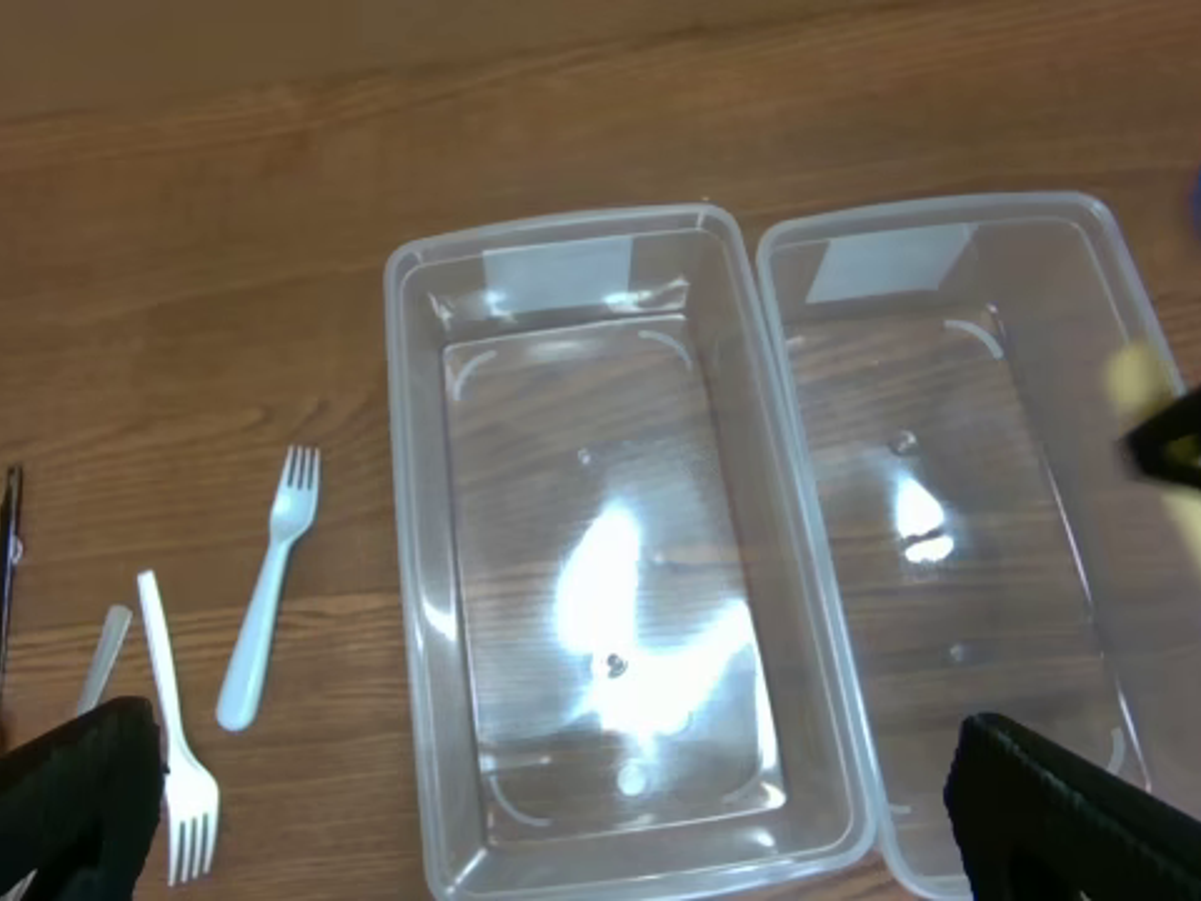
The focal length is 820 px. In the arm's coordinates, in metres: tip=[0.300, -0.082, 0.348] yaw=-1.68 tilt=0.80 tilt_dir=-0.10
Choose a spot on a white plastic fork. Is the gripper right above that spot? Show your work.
White plastic fork: at (293, 509)
Spot straight below the gripper: (566, 743)
Gap right in the picture: about -0.160 m
Gap up in the picture: about 0.128 m
Picture right, in the arm's axes = (cos(yaw), sin(yaw)) = (cos(-1.68), sin(-1.68)) = (-0.109, -0.994)
Picture up, in the arm's axes = (-sin(yaw), cos(yaw)) = (0.994, -0.109)
Move = gap right * picture right + gap up * picture up = -0.160 * (-0.109, -0.994) + 0.128 * (0.994, -0.109) = (0.145, 0.145) m
Target = tip + move = (0.300, -0.082) + (0.145, 0.145) = (0.445, 0.063) m
Distance to move = sqrt(0.145^2 + 0.145^2) = 0.205 m
Lined up (within 0.02 m)? 0.205 >= 0.02, so no
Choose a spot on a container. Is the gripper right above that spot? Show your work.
Container: at (639, 749)
Spot straight below the gripper: (566, 743)
Gap right in the picture: about 0.039 m
Gap up in the picture: about -0.003 m
Picture right, in the arm's axes = (cos(yaw), sin(yaw)) = (cos(-1.68), sin(-1.68)) = (-0.109, -0.994)
Picture up, in the arm's axes = (-sin(yaw), cos(yaw)) = (0.994, -0.109)
Move = gap right * picture right + gap up * picture up = 0.039 * (-0.109, -0.994) + (-0.003) * (0.994, -0.109) = (-0.007, -0.038) m
Target = tip + move = (0.300, -0.082) + (-0.007, -0.038) = (0.293, -0.120) m
Distance to move = sqrt((-0.007)^2 + (-0.038)^2) = 0.039 m
Lined up (within 0.02 m)? 0.039 >= 0.02, so no
